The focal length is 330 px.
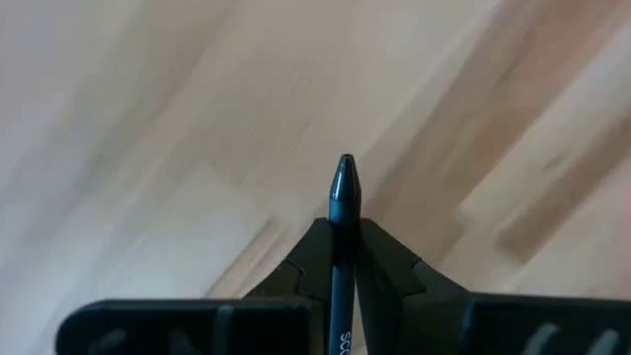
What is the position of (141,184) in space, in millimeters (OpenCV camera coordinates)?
(-61, 3, 114)

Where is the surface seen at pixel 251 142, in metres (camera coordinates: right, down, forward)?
(-0.022, -0.012, 0.116)

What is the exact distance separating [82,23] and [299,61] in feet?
0.226

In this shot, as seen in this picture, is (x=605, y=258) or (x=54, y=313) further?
(x=605, y=258)

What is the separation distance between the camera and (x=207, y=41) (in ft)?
0.351

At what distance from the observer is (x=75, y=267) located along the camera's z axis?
0.118 meters

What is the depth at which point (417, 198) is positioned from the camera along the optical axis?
12.7cm

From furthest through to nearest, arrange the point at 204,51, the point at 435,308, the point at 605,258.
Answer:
the point at 605,258, the point at 204,51, the point at 435,308

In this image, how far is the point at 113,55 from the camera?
105mm

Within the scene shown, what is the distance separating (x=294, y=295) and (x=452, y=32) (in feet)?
0.347

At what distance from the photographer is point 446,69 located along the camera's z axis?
0.387 ft

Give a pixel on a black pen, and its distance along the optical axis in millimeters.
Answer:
[343, 186], 102 millimeters

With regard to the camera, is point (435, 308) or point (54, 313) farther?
point (54, 313)

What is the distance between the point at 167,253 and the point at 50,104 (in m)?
0.062

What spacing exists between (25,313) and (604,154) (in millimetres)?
233

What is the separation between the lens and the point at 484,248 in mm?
136

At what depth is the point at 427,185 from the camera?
12.7 centimetres

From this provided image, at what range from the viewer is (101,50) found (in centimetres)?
10.4
